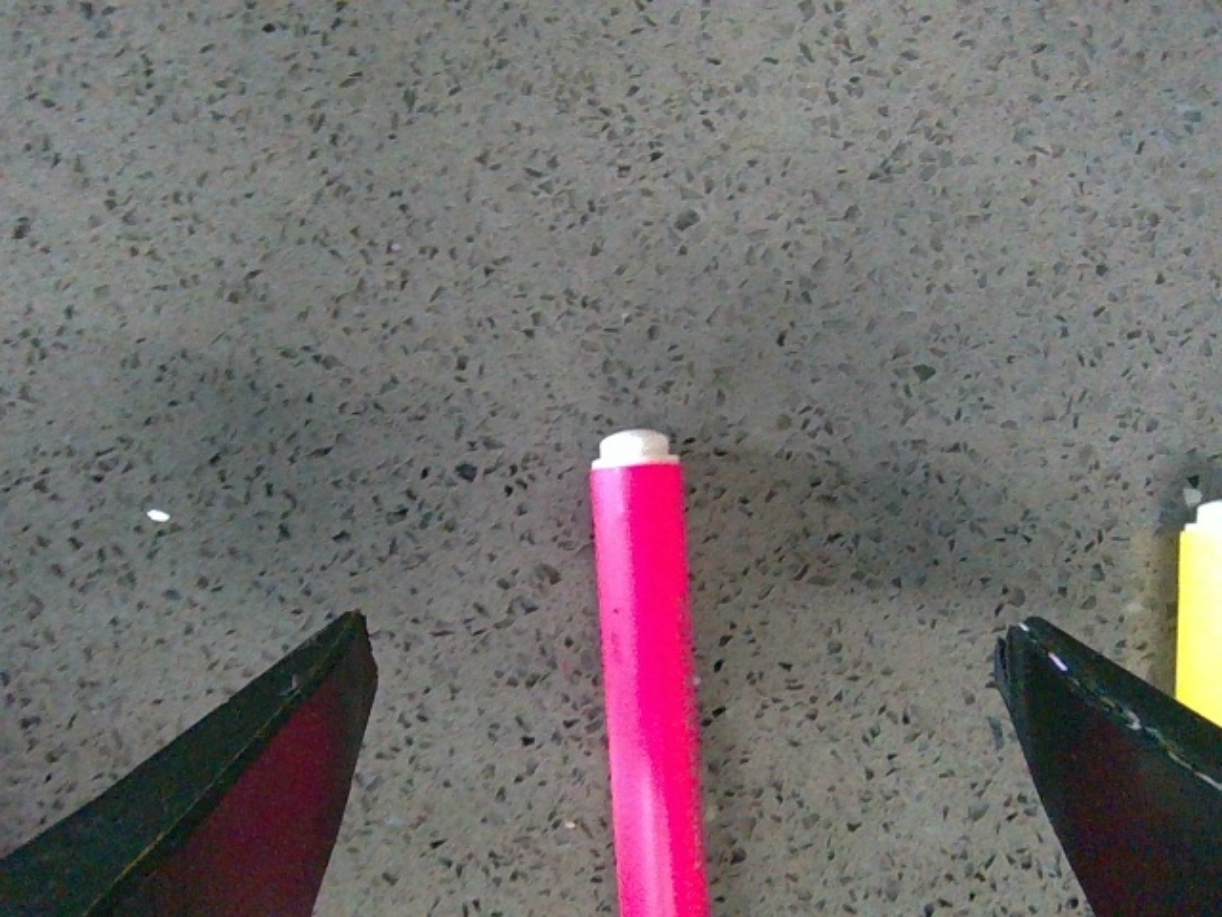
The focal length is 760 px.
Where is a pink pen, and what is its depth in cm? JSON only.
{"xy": [638, 476], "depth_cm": 12.4}
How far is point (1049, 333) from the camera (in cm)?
13.6
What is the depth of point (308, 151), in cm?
14.1
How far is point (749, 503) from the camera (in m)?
0.135
